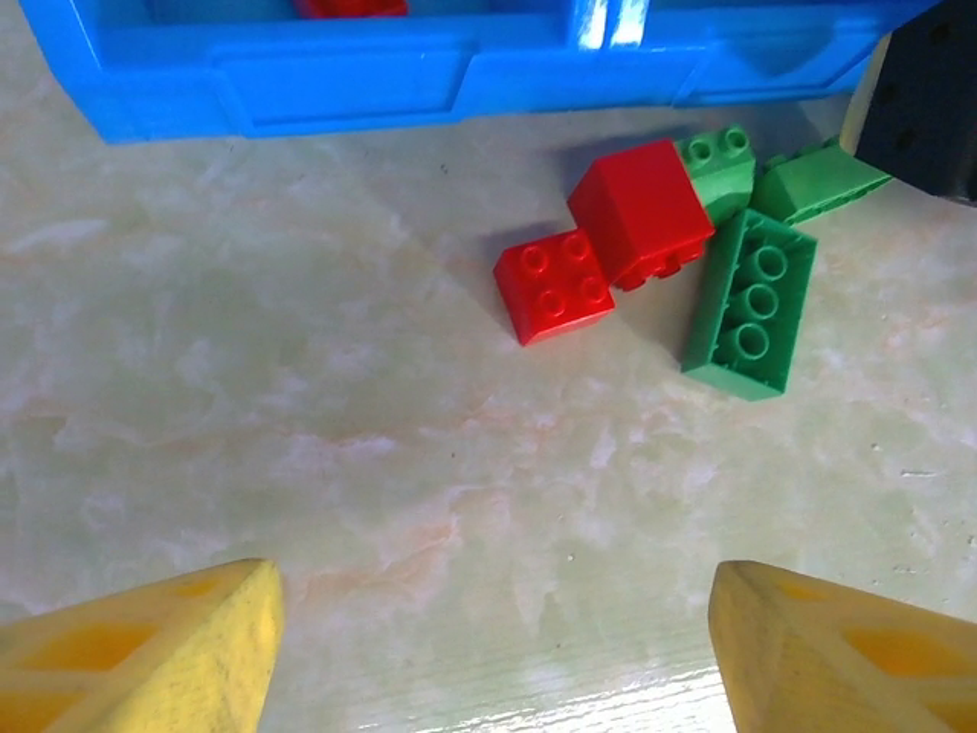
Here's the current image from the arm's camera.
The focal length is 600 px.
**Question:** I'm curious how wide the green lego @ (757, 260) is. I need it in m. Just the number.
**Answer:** 0.036

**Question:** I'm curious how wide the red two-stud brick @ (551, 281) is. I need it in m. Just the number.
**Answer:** 0.035

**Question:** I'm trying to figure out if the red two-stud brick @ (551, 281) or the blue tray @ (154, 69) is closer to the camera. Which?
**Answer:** blue tray

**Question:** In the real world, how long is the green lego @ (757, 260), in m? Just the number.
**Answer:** 0.066

